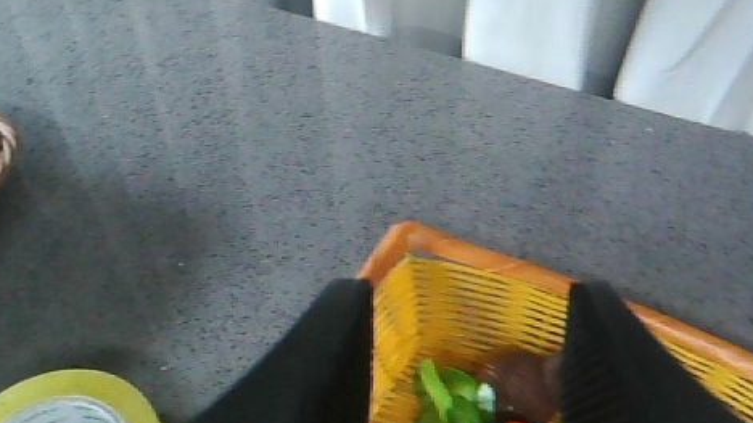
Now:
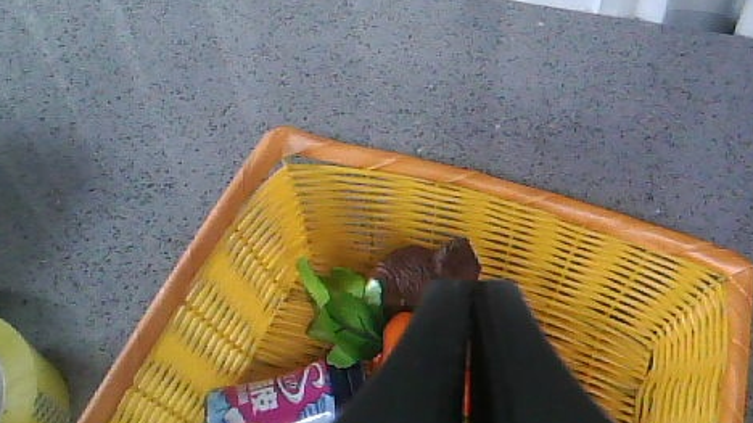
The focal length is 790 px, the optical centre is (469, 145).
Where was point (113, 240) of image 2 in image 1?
[230, 308]
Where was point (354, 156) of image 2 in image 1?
[476, 257]
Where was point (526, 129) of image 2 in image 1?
[631, 236]
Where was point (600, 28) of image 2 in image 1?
[709, 140]
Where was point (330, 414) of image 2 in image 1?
out of view
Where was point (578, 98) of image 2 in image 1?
[683, 210]
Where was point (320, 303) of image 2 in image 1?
[441, 405]
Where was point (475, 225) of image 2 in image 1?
hidden
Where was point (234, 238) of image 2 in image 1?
hidden
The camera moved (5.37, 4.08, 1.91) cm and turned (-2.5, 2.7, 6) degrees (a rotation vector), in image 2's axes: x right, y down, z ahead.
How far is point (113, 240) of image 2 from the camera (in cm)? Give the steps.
Same point in image 1: (230, 308)
Lens distortion: small
Corrected for the turn = (230, 308) rotated by (2.5, -2.7, -6) degrees = (208, 301)
Parallax in x = 208 − 113 = 95 px
Pixels from centre = 208 − 469 = -261 px
Depth = (focal length × move right − pixels from centre × move ahead) ÷ parallax = (790 × 5.37 − (-261) × 1.91) ÷ 95 = (4242.3 − (-498.51)) ÷ 95 = 4740.81 ÷ 95 = 49.9 cm
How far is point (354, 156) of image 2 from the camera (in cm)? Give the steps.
Same point in image 1: (476, 257)
Lens distortion: small
Corrected for the turn = (476, 257) rotated by (2.5, -2.7, -6) degrees = (449, 223)
Parallax in x = 449 − 354 = 95 px
Pixels from centre = 449 − 469 = -20 px
Depth = (focal length × move right − pixels from centre × move ahead) ÷ parallax = (790 × 5.37 − (-20) × 1.91) ÷ 95 = (4242.3 − (-38.2)) ÷ 95 = 4280.5 ÷ 95 = 45.1 cm
